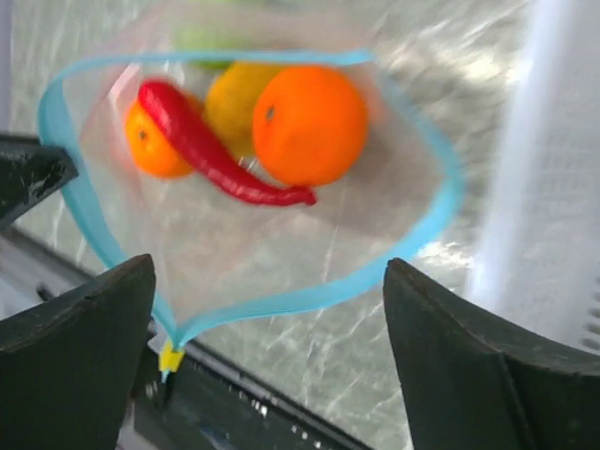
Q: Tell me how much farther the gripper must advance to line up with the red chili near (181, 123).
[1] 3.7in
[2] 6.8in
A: 2
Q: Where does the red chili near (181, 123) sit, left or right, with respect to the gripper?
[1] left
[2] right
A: 1
